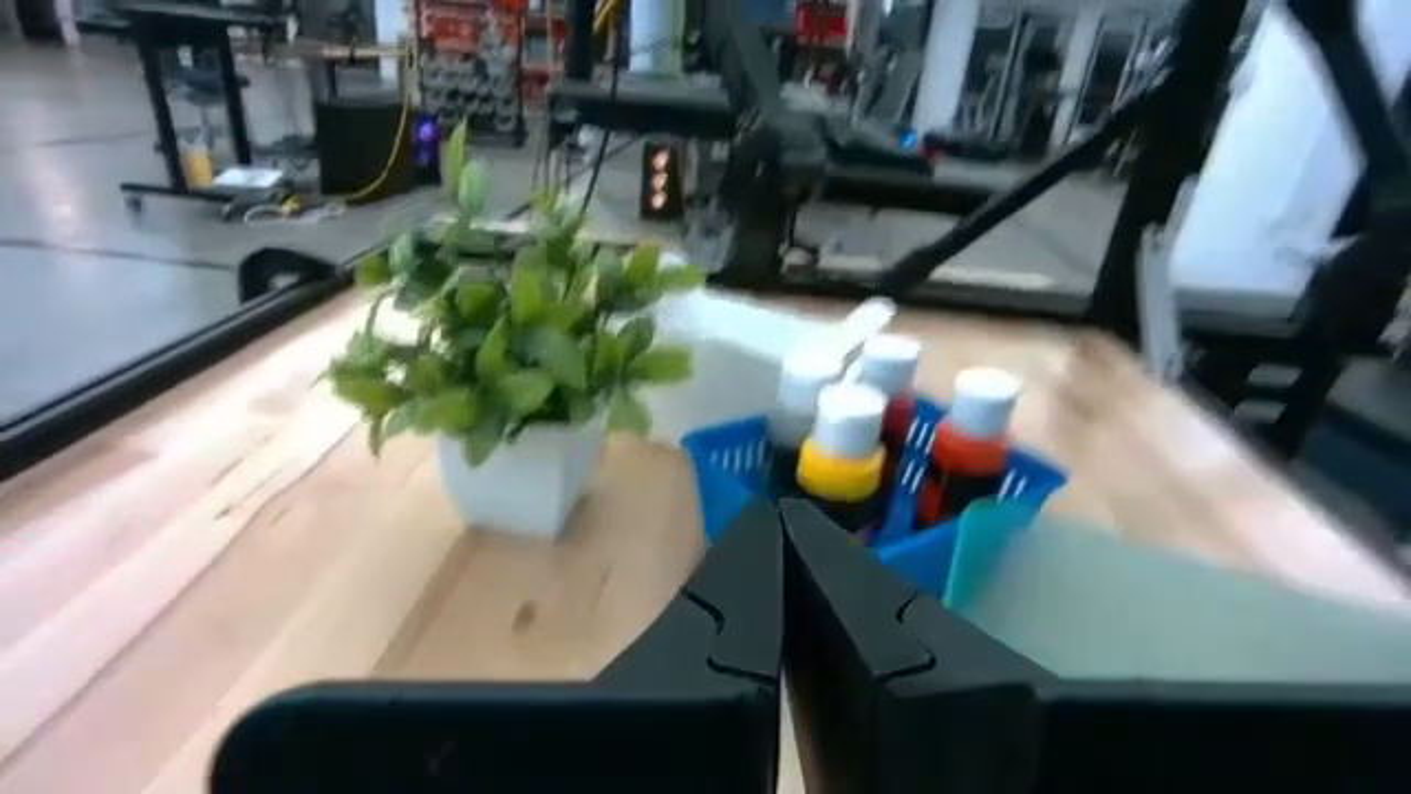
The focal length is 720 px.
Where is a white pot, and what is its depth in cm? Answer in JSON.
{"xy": [516, 495], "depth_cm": 33.4}
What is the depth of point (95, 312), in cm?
265.7
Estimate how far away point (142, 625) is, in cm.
28.0
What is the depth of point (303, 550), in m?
0.327
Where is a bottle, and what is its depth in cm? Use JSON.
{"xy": [966, 464], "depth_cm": 32.0}
